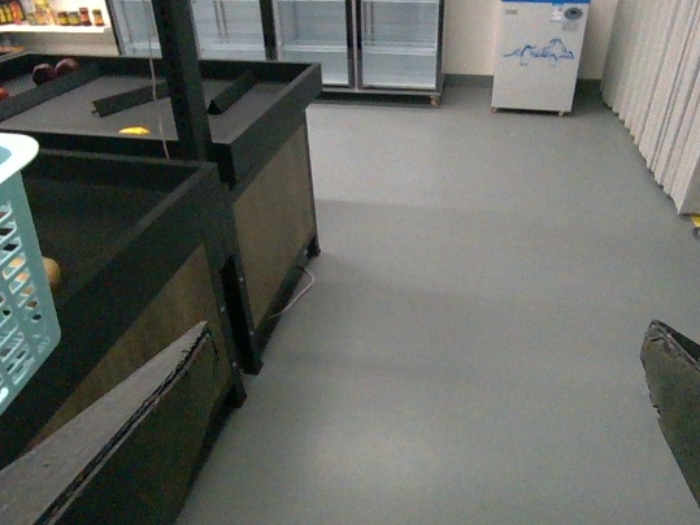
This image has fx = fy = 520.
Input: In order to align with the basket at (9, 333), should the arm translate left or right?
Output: left
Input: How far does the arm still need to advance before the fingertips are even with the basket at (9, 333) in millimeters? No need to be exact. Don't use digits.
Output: one hundred ninety-seven millimetres
